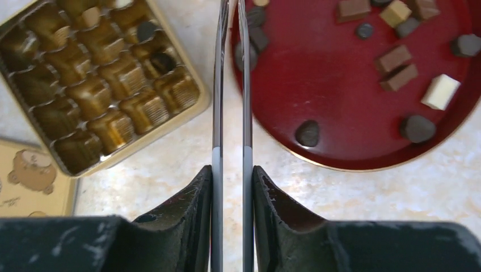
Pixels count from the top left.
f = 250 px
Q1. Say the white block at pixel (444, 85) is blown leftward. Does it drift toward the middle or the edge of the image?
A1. The middle.

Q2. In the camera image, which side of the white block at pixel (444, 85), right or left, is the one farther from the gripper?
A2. Right.

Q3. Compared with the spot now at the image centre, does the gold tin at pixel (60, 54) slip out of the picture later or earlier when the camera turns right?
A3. Earlier.

